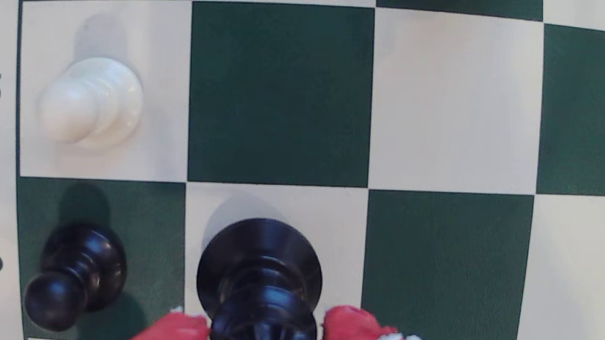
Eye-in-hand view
The distance between the lens and the spot at pixel 236,151 is 15.4 cm.
The spot at pixel 148,72 lies at roughly 15.0 cm from the camera.
Seen from the camera, the spot at pixel 586,95 lies at a depth of 15.5 cm.
Going straight from the spot at pixel 423,196 to the spot at pixel 148,72 covers 6.1 cm.
The spot at pixel 23,270 lies at roughly 15.5 cm from the camera.
The distance between the lens and the spot at pixel 491,246 is 15.9 cm.
The actual distance between the spot at pixel 23,270 and the spot at pixel 586,95 is close to 12.8 cm.
